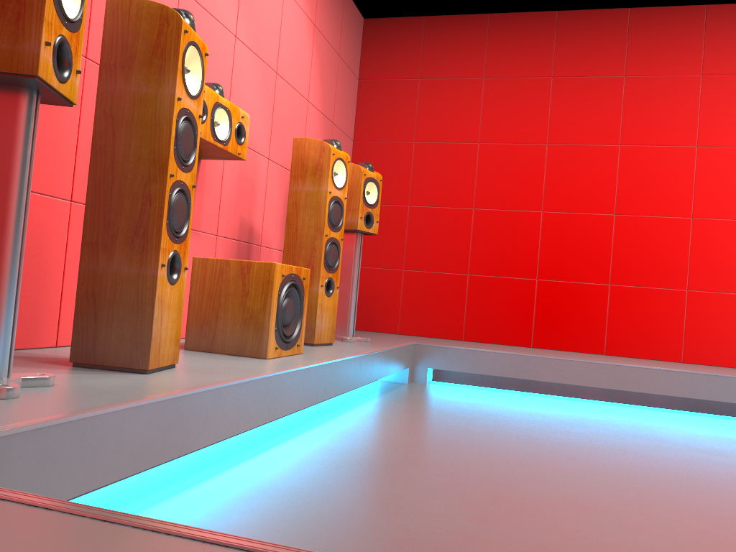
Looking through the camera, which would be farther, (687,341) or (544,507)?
(687,341)

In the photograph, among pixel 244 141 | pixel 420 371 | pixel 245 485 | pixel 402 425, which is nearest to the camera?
pixel 245 485

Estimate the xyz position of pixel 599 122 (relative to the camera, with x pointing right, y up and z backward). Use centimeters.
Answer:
(167, 111, -460)

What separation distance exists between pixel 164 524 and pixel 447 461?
1529 mm

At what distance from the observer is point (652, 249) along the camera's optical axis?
445 cm

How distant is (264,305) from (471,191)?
282 centimetres

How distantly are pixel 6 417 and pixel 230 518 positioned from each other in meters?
0.53

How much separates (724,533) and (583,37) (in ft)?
13.0

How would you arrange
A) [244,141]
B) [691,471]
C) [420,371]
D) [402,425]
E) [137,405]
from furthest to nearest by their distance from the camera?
[420,371] → [244,141] → [402,425] → [691,471] → [137,405]

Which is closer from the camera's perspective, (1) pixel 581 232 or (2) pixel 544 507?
(2) pixel 544 507

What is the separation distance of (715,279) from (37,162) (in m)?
4.14

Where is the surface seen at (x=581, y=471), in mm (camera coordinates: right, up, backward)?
(705, -643, -2101)

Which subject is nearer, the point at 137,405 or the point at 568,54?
the point at 137,405

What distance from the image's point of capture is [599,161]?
180 inches

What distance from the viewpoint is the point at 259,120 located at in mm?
3497

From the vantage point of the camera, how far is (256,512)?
1.45 meters

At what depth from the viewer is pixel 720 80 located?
14.4 ft

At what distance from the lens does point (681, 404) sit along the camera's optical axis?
3805 mm

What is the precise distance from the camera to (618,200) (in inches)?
178

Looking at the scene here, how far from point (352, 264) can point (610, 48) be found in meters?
2.58

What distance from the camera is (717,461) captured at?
244 cm

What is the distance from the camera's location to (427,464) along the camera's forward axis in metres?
2.01

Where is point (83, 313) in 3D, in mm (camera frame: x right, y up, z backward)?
(-783, -104, -1752)
